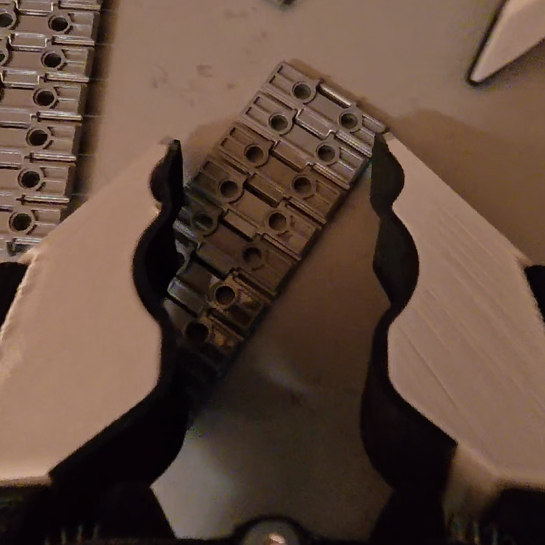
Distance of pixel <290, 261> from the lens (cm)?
approximately 14.9 cm
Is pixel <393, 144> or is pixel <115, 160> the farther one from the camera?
pixel <115, 160>
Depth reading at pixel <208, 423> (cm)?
approximately 14.8 cm
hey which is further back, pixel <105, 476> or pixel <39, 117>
pixel <39, 117>
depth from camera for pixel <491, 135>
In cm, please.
approximately 16.2 cm
